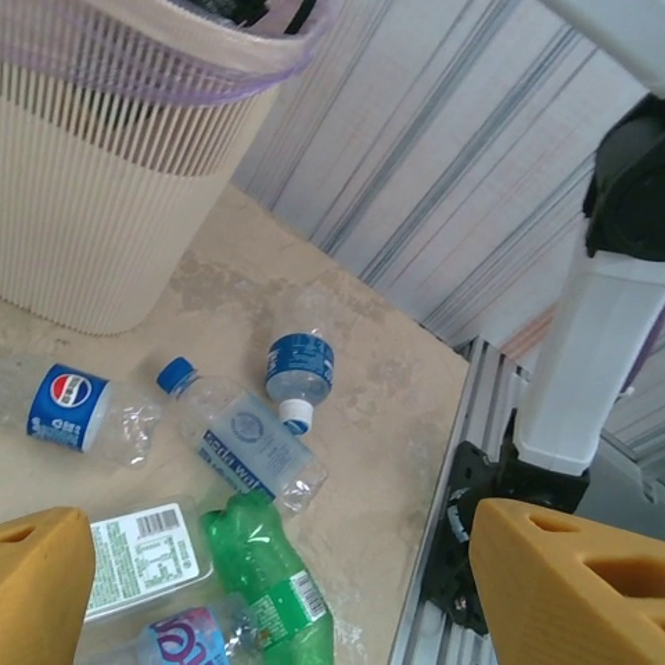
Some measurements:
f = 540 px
end effector lateral offset to the blue-capped bottle at (82,412)	13.7 cm left
required lateral move for the barcode bottle at (237,432)	Left
fingertip plane to the blue-capped bottle at (82,412)	24.5 cm
the barcode bottle at (237,432) along-axis offset from the gripper tips	28.2 cm
